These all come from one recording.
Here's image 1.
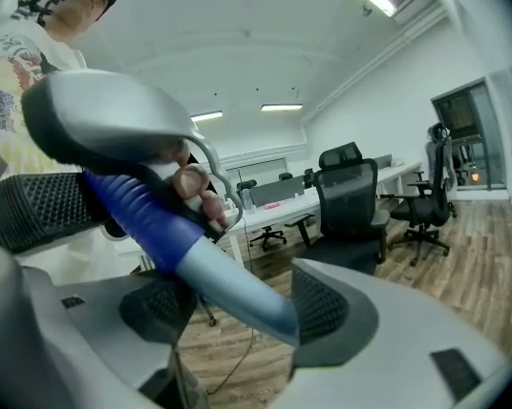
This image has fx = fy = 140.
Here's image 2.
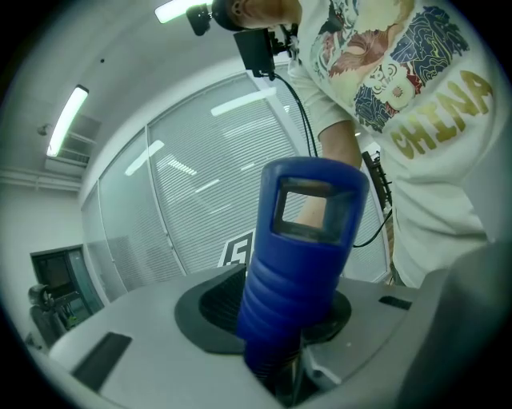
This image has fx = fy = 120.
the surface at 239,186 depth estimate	0.93 m
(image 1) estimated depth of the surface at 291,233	3.07 m
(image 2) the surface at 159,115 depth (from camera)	1.00 m
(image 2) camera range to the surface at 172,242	0.96 m
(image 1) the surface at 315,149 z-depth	4.87 m
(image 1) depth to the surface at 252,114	4.40 m
